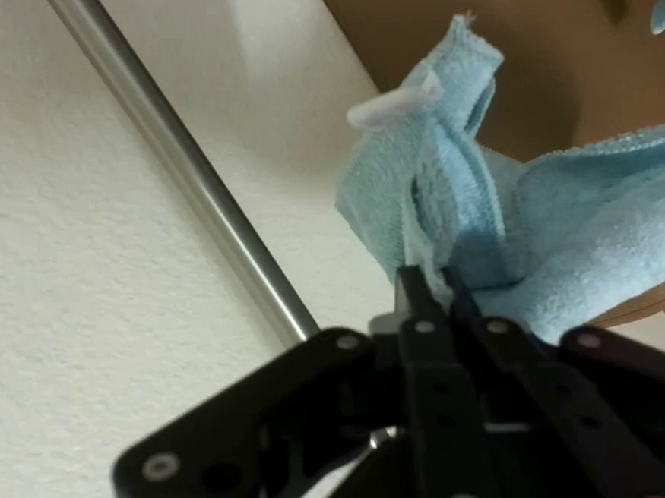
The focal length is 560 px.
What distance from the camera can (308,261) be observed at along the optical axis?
0.37 meters

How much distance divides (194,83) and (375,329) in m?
0.27

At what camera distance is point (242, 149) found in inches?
14.40

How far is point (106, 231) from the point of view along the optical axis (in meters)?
0.29

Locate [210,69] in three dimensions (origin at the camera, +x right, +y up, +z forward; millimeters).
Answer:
(-81, 119, 369)

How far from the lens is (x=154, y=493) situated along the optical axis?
80 mm

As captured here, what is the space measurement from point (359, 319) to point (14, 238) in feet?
0.71

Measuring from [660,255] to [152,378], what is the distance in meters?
0.23

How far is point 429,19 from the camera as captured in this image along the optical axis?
41.9 cm

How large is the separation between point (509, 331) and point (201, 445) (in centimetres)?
7.3

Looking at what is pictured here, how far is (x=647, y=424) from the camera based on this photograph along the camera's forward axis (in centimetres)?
10.9

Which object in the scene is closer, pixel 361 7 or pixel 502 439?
pixel 502 439

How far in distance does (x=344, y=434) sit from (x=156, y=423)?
18.6 centimetres

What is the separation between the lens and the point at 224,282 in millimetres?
326

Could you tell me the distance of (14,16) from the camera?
0.970ft

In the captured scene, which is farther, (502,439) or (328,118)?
(328,118)

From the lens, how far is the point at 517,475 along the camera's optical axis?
0.283ft

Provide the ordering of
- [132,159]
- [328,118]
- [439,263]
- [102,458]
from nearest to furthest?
1. [439,263]
2. [102,458]
3. [132,159]
4. [328,118]

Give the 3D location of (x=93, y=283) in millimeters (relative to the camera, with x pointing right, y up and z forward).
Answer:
(-120, -17, 280)

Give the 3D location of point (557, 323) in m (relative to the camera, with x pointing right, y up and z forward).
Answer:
(0.066, -0.022, 0.163)

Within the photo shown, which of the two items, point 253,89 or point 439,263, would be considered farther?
point 253,89

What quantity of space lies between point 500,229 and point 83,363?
8.07 inches

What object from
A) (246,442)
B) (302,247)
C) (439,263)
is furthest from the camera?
(302,247)
